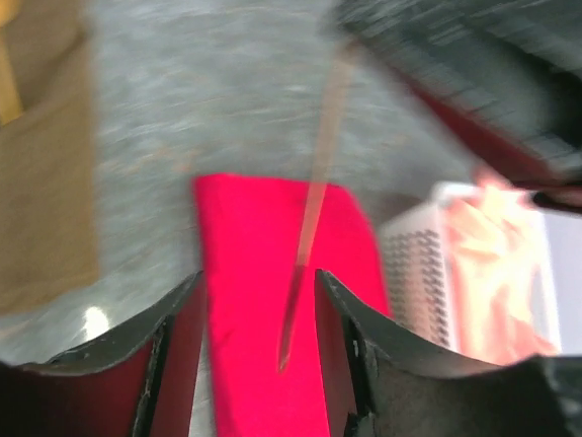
how far is the hand from the red cloth seen at (270, 414) at the finger tips
[A] 8.0 centimeters
[B] 16.0 centimeters
[C] 22.7 centimeters
[D] 11.3 centimeters
[C]

Is the white basket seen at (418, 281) located at the right of the gripper, in this picture?
[A] Yes
[B] No
[A]

At what distance from the camera does the white basket appear?
[A] 22.2 centimeters
[B] 44.8 centimeters
[B]

